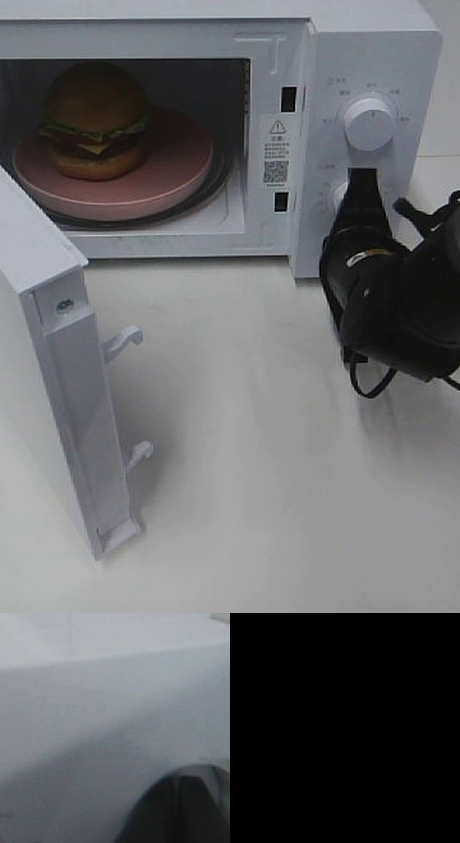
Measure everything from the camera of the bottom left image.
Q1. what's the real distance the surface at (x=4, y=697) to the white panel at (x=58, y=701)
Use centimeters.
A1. 1.0 centimeters

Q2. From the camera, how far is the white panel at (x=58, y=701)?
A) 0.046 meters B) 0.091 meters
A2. B

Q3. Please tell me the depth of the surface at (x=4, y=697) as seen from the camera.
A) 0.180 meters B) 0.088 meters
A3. B

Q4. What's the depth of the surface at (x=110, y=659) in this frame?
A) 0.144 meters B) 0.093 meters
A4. B

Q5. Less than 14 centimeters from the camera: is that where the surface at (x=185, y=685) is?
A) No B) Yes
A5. B

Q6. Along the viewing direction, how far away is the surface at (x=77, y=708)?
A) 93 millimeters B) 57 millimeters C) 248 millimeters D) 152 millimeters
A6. A

